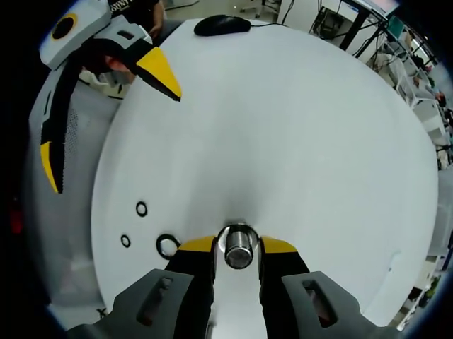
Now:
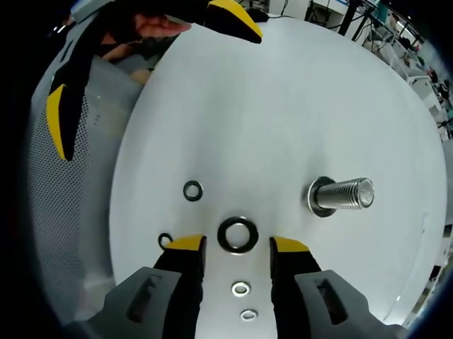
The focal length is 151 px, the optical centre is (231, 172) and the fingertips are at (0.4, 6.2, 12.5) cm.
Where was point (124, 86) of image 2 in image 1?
[101, 107]
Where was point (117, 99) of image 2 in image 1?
[96, 117]
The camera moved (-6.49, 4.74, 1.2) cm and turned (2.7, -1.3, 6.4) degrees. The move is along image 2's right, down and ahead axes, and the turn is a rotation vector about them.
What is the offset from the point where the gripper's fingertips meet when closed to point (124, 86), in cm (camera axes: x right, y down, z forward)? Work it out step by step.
Same point in image 1: (101, 107)
Lens distortion: too large to triangulate
Depth by eye ~ 14.4 cm
Right of the camera ~ -14.9 cm
Down from the camera ~ -12.1 cm
From the fingertips = (right, down, depth) - fingertips = (-14.9, -12.1, 14.4) - (0.4, 6.2, 12.5) = (-15.3, -18.3, 1.9) cm
Would the fingertips close on that exact spot? no
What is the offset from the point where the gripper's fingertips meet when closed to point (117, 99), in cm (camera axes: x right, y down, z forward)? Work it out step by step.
Same point in image 1: (96, 117)
Lens distortion: too large to triangulate
Depth by eye ~ 14.1 cm
Right of the camera ~ -15.4 cm
Down from the camera ~ -9.8 cm
From the fingertips = (right, down, depth) - fingertips = (-15.4, -9.8, 14.1) - (0.4, 6.2, 12.5) = (-15.8, -16.0, 1.6) cm
Would the fingertips close on that exact spot? no
